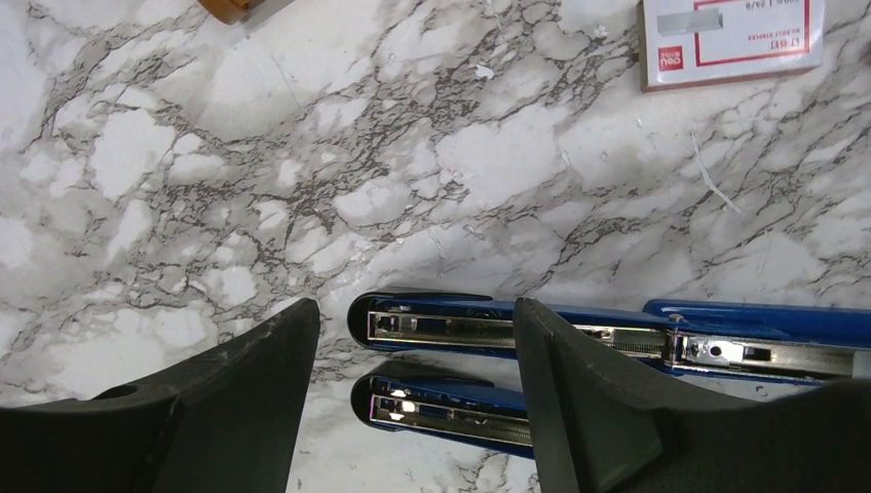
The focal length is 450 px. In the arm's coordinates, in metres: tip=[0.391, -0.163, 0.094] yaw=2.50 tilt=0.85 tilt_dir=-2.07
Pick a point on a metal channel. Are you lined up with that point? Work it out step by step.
Metal channel: pixel (407, 413)
Spot straight below the gripper: (448, 283)
Error right in the picture: about -0.017 m
Error up in the picture: about -0.058 m
Picture right, in the arm's axes = (cos(yaw), sin(yaw)) = (cos(2.50), sin(2.50)) = (-0.801, 0.598)
Picture up, in the arm's axes = (-sin(yaw), cos(yaw)) = (-0.598, -0.801)
Move = error right * picture right + error up * picture up = -0.017 * (-0.801, 0.598) + (-0.058) * (-0.598, -0.801) = (0.048, 0.036) m
Goal = tip + move = (0.391, -0.163) + (0.048, 0.036) = (0.439, -0.127) m
Distance to move = sqrt(0.048^2 + 0.036^2) = 0.060 m
Lined up (within 0.02 m)? 0.060 >= 0.02, so no
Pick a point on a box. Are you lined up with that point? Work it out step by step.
Box: pixel (715, 41)
Spot straight below the gripper: (448, 283)
Error right in the picture: about 0.117 m
Error up in the picture: about 0.106 m
Picture right, in the arm's axes = (cos(yaw), sin(yaw)) = (cos(2.50), sin(2.50)) = (-0.801, 0.598)
Picture up, in the arm's axes = (-sin(yaw), cos(yaw)) = (-0.598, -0.801)
Move = error right * picture right + error up * picture up = 0.117 * (-0.801, 0.598) + 0.106 * (-0.598, -0.801) = (-0.157, -0.015) m
Goal = tip + move = (0.391, -0.163) + (-0.157, -0.015) = (0.234, -0.178) m
Distance to move = sqrt((-0.157)^2 + (-0.015)^2) = 0.158 m
Lined up (within 0.02 m)? 0.158 >= 0.02, so no
